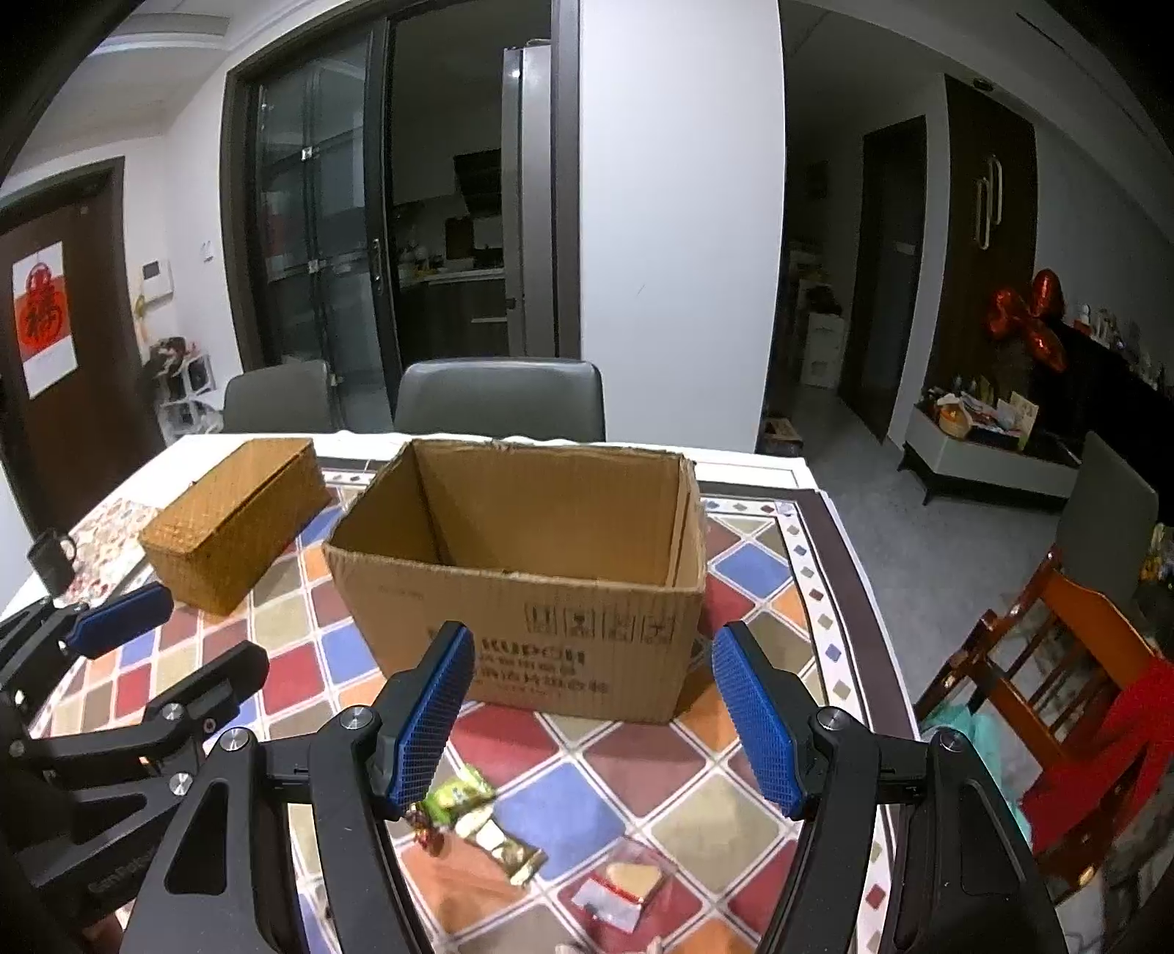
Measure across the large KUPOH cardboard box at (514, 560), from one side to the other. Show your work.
Real size: about 19.7 cm
Edges: (504, 704), (523, 446)
Size in pixels = sqrt((523 - 504)^2 + (704 - 446)^2) = 259 px
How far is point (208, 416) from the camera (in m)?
1.454
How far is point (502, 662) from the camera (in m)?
0.273
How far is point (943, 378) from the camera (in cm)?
176.2
